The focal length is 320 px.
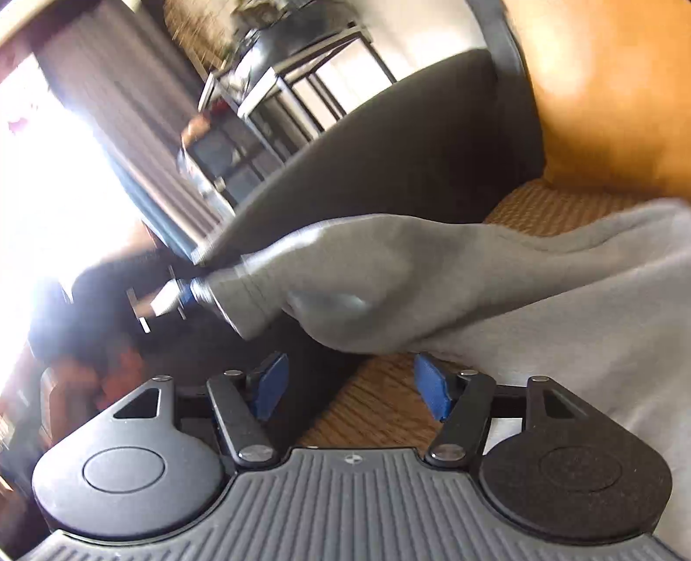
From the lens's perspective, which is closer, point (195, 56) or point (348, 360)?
point (348, 360)

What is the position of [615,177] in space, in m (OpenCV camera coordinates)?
(0.389, -0.149, 0.335)

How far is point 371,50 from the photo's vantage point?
28.41 inches

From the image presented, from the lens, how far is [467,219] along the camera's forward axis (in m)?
0.493

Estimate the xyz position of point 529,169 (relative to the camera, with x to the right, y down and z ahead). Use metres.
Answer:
(0.347, -0.211, 0.525)

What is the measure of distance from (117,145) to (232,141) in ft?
2.235

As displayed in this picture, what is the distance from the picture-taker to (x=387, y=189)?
0.447 m

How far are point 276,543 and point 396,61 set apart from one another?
0.993 m

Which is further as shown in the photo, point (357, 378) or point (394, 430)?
point (357, 378)

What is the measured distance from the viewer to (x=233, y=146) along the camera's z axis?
1.226 m

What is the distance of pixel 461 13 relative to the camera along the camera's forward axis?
0.513m

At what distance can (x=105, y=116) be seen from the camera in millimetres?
1167

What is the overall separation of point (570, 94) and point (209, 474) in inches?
20.23

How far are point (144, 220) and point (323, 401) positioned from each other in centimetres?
154.4

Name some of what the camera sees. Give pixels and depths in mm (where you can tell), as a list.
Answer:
- armrest (410,141): 465 mm
- orange cushion (615,85)
- woven mat (379,408): 328 mm
- sweatshirt (585,303)
- sleeve cuff (240,303)

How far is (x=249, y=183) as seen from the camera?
128.7cm

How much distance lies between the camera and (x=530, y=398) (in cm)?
7.1

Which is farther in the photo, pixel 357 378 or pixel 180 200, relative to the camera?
pixel 180 200
